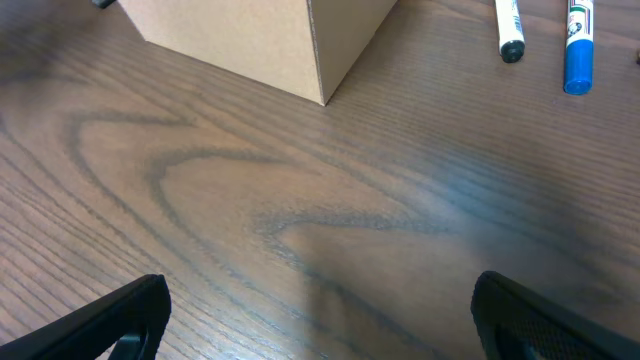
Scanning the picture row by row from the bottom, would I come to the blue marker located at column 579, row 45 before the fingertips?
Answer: Nope
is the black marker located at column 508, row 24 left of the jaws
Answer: Nope
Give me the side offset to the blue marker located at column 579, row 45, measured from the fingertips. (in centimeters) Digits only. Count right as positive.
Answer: +18.0
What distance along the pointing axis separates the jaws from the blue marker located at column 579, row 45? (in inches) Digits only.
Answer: 6.7
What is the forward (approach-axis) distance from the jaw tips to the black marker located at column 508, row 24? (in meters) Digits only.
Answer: 0.192
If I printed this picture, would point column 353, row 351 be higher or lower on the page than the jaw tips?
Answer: Lower
